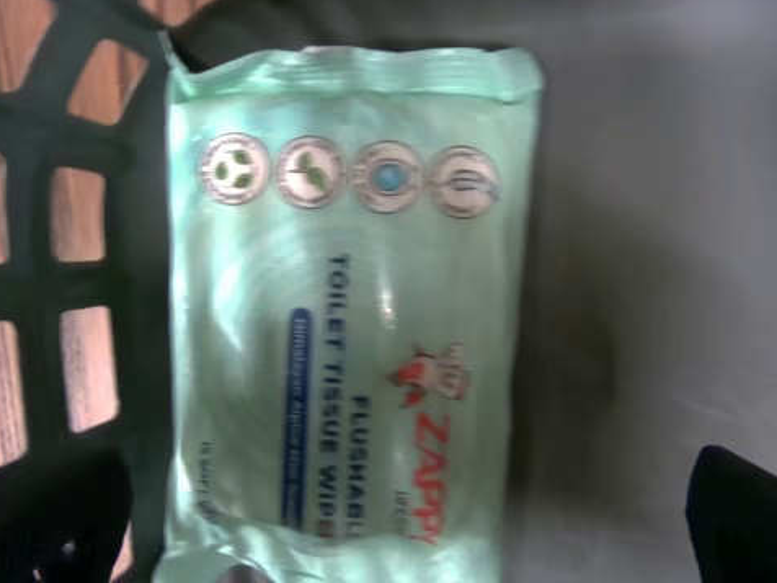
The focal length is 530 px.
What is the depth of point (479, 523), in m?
0.11
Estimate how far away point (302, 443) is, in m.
0.11
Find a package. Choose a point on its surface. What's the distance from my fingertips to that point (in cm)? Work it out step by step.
Where the fingertips would meet: at (394, 478), depth ≈ 9.5 cm
Package: at (353, 149), depth ≈ 10.6 cm
Ahead = object depth − fingertip depth = 10.6 − 9.5 = 1.1 cm
Right of the fingertips ≈ -0.8 cm
Down from the fingertips ≈ -6.2 cm
Straight-line distance = √(ahead² + right² + down²) = √(1.1² + (-0.8)² + (-6.2)²) = 6.3 cm
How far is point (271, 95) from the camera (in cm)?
10.7
